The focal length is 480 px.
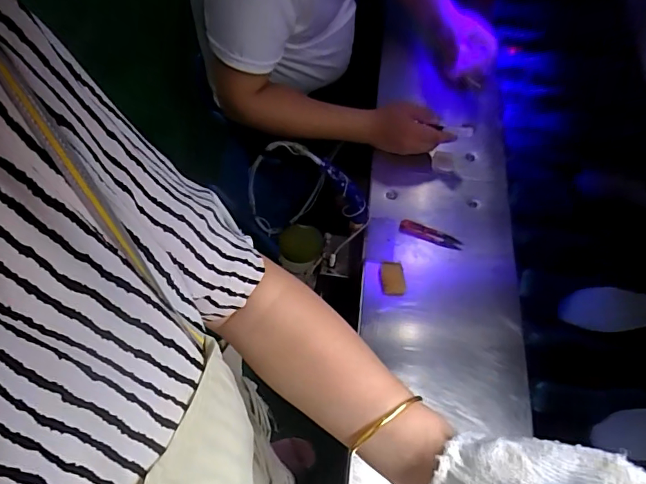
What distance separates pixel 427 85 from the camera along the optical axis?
3.144 feet

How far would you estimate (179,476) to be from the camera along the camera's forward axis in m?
0.213

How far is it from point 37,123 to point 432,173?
747 millimetres

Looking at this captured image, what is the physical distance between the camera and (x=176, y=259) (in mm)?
265

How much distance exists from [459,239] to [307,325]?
1.717 feet

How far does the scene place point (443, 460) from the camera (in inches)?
11.05

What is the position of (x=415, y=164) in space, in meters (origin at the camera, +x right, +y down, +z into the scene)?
(0.164, -0.137, 0.886)

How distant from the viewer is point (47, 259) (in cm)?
18.6

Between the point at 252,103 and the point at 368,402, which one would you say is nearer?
the point at 368,402

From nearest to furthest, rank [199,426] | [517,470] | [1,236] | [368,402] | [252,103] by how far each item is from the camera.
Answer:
[1,236], [199,426], [517,470], [368,402], [252,103]

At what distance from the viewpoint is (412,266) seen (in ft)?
2.466

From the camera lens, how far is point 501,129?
908mm

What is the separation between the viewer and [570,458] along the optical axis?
0.261 meters

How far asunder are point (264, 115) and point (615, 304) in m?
0.635

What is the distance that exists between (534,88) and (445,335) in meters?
0.616

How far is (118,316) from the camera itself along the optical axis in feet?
0.684

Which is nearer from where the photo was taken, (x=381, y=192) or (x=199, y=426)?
(x=199, y=426)

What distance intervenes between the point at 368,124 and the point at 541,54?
0.482 metres

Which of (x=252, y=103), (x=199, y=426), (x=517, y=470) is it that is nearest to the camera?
(x=199, y=426)

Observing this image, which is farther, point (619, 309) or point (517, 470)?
point (619, 309)

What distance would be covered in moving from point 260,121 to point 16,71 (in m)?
0.694

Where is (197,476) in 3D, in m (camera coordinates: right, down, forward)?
(-0.060, 0.111, 0.220)

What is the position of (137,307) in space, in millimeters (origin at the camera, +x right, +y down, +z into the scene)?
(-85, 30, 214)
